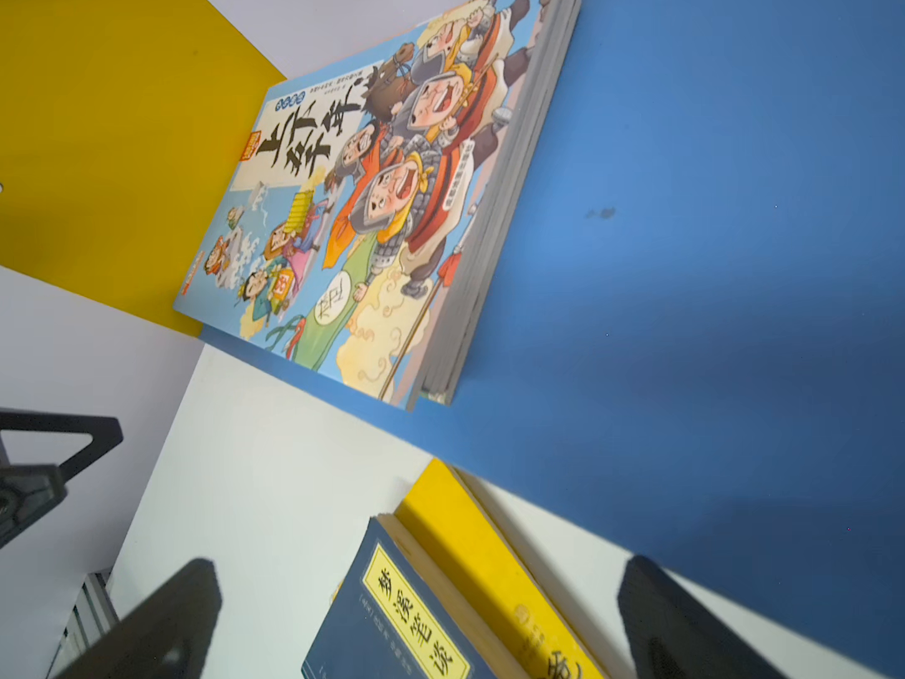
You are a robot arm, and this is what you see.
> Ignoring left-right and up-down, how far ahead of the fingers along the gripper's axis is the navy book at <385, 664>? A rough figure will do. Don't use digits.
ninety-six millimetres
> Along the gripper frame's vertical axis, how far is the navy book at <385, 664> from where the gripper points? A rough figure will do. Don't use digits.
down by two hundred nine millimetres
> Side offset from my fingertips to the navy book at <385, 664>? A rough figure will do. Don't use digits.
left by nineteen millimetres
